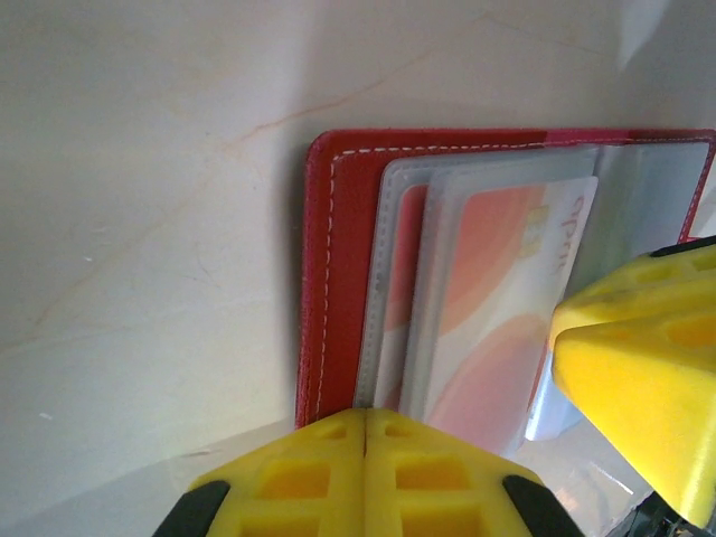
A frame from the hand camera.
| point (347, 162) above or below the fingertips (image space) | above |
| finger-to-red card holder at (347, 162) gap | 57mm |
